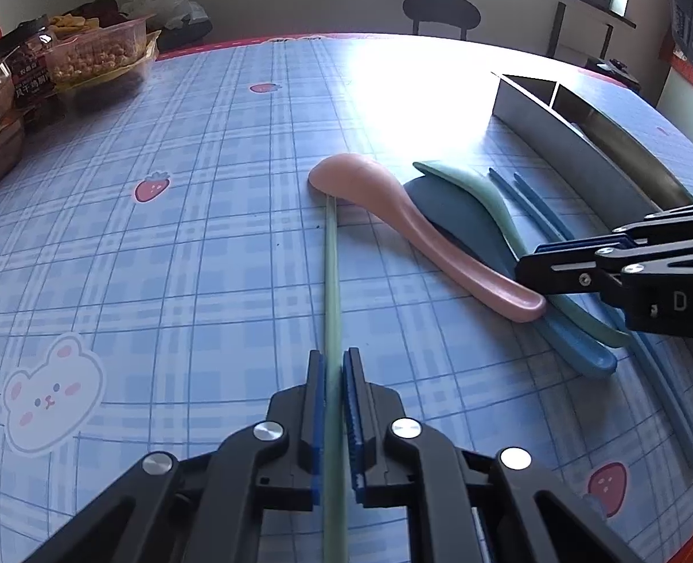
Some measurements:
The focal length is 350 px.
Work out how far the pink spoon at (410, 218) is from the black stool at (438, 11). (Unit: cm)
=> 107.1 cm
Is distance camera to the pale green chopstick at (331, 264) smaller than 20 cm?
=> yes
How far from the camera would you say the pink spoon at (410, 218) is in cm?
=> 16.9 cm
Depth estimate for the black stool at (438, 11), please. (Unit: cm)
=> 83.2 cm
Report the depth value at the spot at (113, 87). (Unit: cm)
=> 26.8 cm
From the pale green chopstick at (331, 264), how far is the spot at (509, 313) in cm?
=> 8.2 cm
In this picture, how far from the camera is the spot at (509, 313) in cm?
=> 14.2 cm
